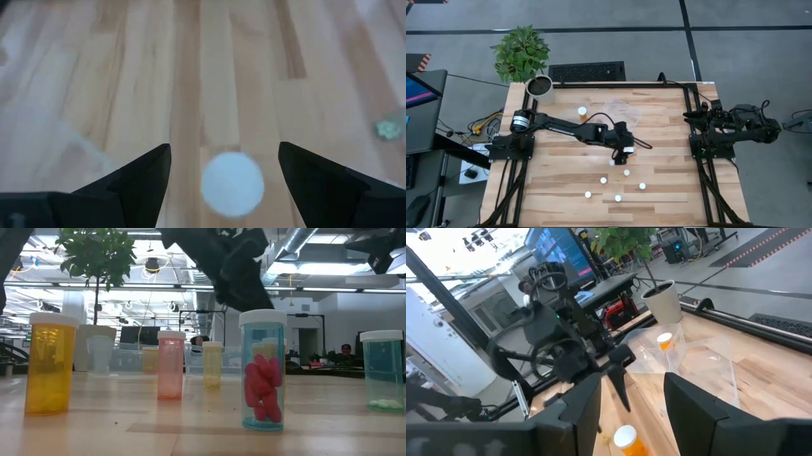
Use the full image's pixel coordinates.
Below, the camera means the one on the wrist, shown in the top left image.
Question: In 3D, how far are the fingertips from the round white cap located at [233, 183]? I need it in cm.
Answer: around 4.7 cm

